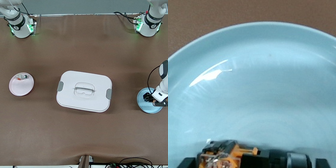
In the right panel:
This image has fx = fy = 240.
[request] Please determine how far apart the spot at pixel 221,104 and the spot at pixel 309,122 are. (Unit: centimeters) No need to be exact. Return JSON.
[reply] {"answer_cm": 6}
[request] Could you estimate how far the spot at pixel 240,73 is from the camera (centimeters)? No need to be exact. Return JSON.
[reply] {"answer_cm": 15}
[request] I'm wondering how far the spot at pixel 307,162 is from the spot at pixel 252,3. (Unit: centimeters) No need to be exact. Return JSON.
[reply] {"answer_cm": 11}
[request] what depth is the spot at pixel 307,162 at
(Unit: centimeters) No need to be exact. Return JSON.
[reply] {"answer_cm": 14}
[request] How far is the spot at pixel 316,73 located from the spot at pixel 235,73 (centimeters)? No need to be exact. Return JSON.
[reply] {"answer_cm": 5}
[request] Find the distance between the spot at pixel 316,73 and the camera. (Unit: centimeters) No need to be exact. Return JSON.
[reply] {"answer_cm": 15}
